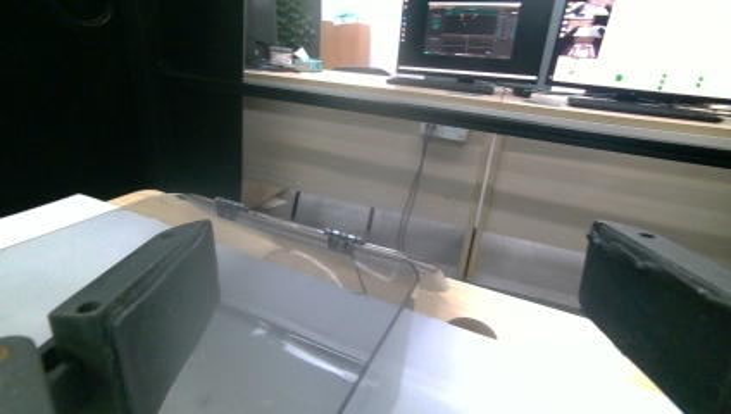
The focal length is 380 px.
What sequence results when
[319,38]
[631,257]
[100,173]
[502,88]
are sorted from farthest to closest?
[319,38] > [502,88] > [100,173] > [631,257]

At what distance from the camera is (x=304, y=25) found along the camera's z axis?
3830 mm

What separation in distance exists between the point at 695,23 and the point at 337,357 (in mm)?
1604

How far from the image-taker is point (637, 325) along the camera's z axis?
0.231 feet

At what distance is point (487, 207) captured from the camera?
143.3cm

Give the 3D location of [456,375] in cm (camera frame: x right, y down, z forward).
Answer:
(6.8, 12.7, 28.0)

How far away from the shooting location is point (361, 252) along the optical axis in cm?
26.0

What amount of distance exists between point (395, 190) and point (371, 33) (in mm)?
2978

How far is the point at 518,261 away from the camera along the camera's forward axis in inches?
67.92

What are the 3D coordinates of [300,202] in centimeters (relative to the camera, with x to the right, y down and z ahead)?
(-37.2, -2.0, 218.5)

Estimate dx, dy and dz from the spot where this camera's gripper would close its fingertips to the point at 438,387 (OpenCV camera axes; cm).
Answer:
(4.5, 12.4, 15.7)

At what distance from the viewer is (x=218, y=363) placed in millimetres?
276

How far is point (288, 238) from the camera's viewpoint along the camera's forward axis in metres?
0.29

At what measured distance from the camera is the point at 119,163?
140.3 centimetres

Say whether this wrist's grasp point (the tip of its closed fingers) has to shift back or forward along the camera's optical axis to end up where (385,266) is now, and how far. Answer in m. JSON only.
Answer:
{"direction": "forward", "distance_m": 0.142}

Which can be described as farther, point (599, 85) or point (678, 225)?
point (599, 85)

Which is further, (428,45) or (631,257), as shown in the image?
(428,45)

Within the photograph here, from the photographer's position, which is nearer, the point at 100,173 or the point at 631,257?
the point at 631,257

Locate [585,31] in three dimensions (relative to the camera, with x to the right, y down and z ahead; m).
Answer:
(0.804, -0.635, 1.355)

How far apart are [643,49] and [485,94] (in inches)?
21.35

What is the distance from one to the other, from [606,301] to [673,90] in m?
1.65

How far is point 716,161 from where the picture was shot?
2.651 feet

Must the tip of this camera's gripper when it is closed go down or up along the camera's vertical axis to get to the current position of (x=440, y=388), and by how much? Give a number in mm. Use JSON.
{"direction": "down", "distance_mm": 124}

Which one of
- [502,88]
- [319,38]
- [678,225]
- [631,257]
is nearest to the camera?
[631,257]

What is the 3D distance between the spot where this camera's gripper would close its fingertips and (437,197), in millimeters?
1389

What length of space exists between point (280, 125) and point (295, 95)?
1.633 feet

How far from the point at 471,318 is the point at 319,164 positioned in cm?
130.7
